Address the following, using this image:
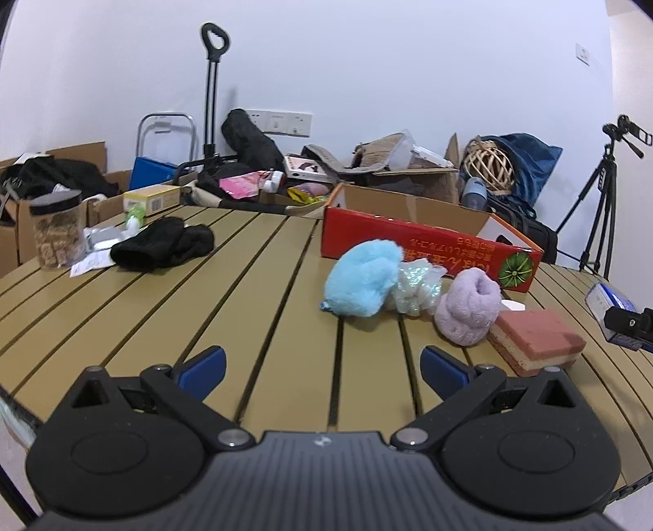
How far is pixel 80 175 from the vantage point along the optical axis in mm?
820

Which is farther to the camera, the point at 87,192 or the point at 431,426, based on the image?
the point at 87,192

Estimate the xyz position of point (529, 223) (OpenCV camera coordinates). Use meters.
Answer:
(0.614, -0.149, 0.753)

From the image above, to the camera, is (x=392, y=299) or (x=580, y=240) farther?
(x=580, y=240)

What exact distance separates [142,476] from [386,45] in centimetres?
125.7

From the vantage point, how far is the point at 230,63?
95.3 centimetres

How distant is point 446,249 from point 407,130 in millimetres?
675

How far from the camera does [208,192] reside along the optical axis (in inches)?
27.90

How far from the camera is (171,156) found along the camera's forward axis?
1.101 meters

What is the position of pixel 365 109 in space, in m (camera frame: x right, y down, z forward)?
(0.153, -0.603, 1.006)

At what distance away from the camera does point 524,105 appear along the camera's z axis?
2.966 ft

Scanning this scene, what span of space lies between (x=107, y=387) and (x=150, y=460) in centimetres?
3.9

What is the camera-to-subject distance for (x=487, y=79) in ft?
2.916

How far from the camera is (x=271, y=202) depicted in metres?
0.679

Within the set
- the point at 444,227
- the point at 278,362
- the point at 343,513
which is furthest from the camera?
the point at 444,227

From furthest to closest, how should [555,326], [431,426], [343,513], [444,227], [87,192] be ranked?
[87,192] → [444,227] → [555,326] → [431,426] → [343,513]

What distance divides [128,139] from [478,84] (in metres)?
1.502

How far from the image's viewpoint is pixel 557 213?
3.498 feet

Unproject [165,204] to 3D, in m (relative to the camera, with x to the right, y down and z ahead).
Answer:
(-0.328, -0.143, 0.561)

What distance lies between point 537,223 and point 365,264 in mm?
819

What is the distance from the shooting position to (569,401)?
0.063 metres

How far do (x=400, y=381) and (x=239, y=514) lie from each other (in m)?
0.202

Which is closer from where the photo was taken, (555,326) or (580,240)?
(555,326)
